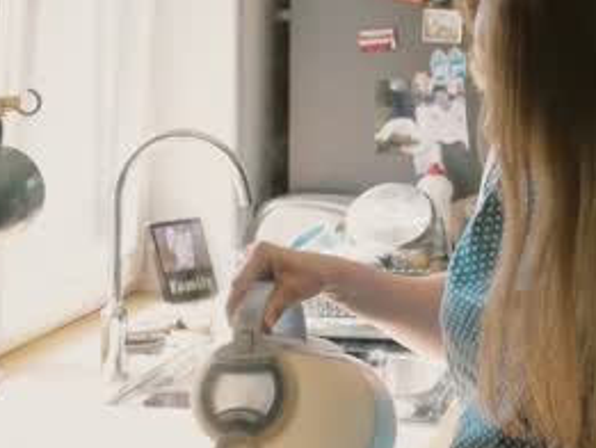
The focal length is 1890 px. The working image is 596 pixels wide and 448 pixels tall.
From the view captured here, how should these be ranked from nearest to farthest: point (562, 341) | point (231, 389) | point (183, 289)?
point (562, 341), point (231, 389), point (183, 289)

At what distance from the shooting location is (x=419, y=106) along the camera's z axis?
3.84 m

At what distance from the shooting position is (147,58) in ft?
12.3

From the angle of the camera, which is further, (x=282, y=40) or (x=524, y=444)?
(x=282, y=40)

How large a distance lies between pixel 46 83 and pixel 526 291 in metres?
1.73

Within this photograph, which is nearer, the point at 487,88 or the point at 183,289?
the point at 487,88

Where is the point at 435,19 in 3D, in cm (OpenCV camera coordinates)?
(28, -41, 381)

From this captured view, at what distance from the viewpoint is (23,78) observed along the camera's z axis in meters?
3.11

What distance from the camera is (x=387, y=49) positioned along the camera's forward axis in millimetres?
3853

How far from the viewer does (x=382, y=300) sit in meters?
2.20

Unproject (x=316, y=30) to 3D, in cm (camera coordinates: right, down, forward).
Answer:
(4, -40, 388)

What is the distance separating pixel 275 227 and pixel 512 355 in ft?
6.82

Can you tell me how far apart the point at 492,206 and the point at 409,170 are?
6.42 feet

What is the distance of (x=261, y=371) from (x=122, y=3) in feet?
6.14

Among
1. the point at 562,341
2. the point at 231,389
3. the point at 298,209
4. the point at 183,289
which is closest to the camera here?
the point at 562,341

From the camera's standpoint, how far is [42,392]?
9.30 feet

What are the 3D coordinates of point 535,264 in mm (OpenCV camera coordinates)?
(206, 35, 1630)

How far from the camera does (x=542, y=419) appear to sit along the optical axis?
66.0 inches

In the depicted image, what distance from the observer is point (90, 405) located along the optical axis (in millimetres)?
2731

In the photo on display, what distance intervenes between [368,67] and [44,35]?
874 mm

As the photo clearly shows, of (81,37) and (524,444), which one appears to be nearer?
(524,444)

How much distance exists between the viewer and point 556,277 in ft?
5.30

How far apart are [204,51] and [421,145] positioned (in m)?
0.48
